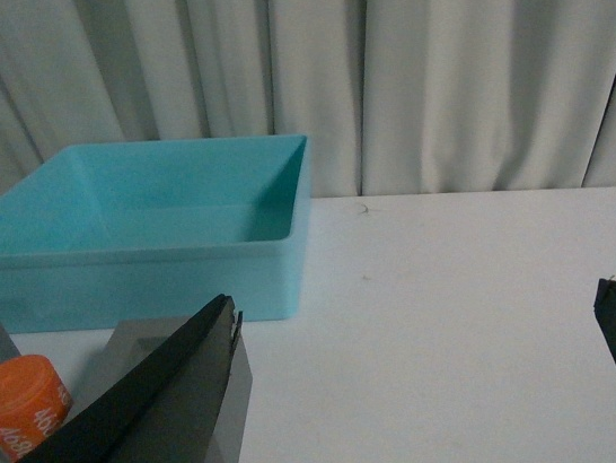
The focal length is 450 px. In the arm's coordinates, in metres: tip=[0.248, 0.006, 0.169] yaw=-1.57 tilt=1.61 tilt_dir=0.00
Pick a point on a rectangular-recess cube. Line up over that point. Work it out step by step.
Rectangular-recess cube: pixel (130, 349)
Where the gripper would land: below the image
Error right in the image ≈ -0.177 m
Error up in the image ≈ 0.151 m
Image right, in the arm's axes = (cos(yaw), sin(yaw)) = (cos(-1.57), sin(-1.57)) = (0.001, -1.000)
Image up, in the arm's axes = (-sin(yaw), cos(yaw)) = (1.000, 0.001)
Move = error right · image right + error up · image up = -0.177 · (0.001, -1.000) + 0.151 · (1.000, 0.001) = (0.151, 0.177) m
Goal = tip + move = (0.248, 0.006) + (0.151, 0.177) = (0.399, 0.183) m
Length of the move = √(0.151² + 0.177²) = 0.233 m
Lined up before moving (within 0.02 m)? 0.233 ≥ 0.02, so no
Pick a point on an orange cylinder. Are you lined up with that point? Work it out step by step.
Orange cylinder: pixel (28, 401)
Where the gripper would land: below the image
Error right in the image ≈ -0.225 m
Error up in the image ≈ 0.113 m
Image right, in the arm's axes = (cos(yaw), sin(yaw)) = (cos(-1.57), sin(-1.57)) = (0.001, -1.000)
Image up, in the arm's axes = (-sin(yaw), cos(yaw)) = (1.000, 0.001)
Move = error right · image right + error up · image up = -0.225 · (0.001, -1.000) + 0.113 · (1.000, 0.001) = (0.113, 0.225) m
Goal = tip + move = (0.248, 0.006) + (0.113, 0.225) = (0.361, 0.231) m
Length of the move = √(0.113² + 0.225²) = 0.252 m
Lined up (within 0.02 m)? 0.252 ≥ 0.02, so no
